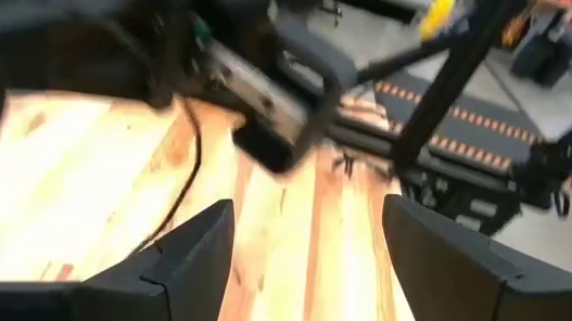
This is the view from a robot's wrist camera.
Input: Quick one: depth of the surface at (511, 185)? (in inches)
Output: about 24.7 in
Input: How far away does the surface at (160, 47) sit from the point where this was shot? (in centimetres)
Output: about 12.2 cm
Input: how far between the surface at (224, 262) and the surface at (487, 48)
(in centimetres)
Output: about 49.5 cm
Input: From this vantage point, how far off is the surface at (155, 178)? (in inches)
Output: about 16.7 in
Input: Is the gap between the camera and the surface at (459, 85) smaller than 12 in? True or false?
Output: false
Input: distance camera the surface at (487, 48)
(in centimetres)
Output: about 46.4 cm
